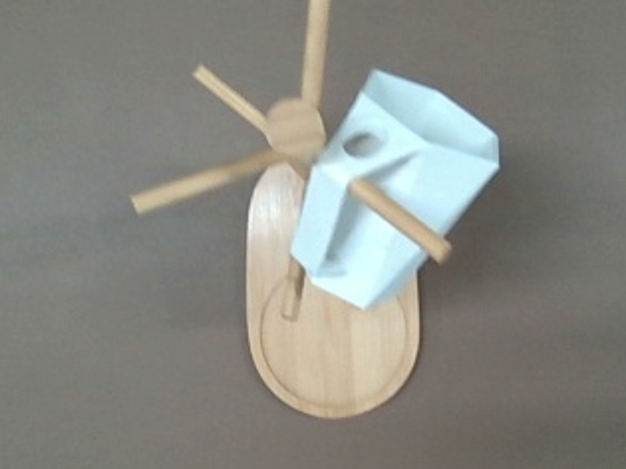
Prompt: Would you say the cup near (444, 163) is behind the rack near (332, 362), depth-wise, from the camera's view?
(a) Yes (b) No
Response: b

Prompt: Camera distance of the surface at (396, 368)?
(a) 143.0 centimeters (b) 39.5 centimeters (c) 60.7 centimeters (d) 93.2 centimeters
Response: c

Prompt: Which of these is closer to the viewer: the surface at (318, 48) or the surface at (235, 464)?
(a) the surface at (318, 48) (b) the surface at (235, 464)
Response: a

